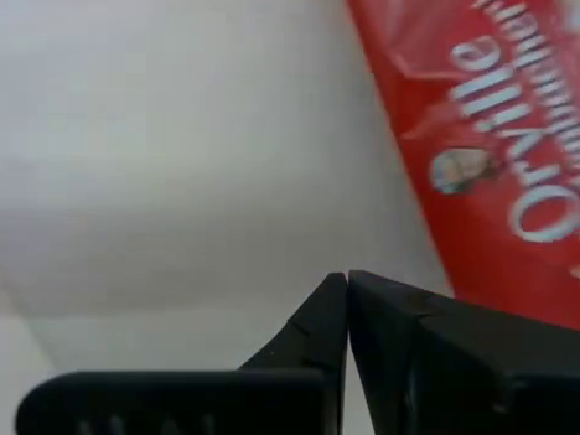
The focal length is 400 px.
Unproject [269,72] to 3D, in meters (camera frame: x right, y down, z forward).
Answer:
(-0.007, -0.048, 0.133)

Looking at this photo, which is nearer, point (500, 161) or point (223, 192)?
point (500, 161)

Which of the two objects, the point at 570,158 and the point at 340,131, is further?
the point at 340,131

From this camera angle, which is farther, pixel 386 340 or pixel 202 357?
pixel 202 357

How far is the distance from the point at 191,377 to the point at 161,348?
0.095m

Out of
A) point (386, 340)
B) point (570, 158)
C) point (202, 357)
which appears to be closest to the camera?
point (386, 340)

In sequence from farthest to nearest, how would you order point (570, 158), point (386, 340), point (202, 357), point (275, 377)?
point (202, 357)
point (570, 158)
point (386, 340)
point (275, 377)

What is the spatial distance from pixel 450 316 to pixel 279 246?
0.243 ft

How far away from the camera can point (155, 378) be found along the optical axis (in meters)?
0.037

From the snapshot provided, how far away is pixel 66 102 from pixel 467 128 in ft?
0.360

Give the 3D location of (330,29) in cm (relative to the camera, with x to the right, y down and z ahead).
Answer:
(1.4, -6.5, 13.8)

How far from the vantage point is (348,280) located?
9.5 cm

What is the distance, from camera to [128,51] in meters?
0.121

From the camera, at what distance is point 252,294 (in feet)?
0.429

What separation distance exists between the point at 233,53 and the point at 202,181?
0.042 meters

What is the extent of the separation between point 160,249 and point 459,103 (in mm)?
93

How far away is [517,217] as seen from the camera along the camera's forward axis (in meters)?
0.096

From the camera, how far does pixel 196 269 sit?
12.6cm

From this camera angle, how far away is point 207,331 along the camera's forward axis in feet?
0.416

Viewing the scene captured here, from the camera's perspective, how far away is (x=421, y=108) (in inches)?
3.90

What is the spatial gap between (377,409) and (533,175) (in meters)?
0.066

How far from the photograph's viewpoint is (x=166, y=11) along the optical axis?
124mm

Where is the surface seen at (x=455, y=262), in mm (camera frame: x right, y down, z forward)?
(44, 12, 103)
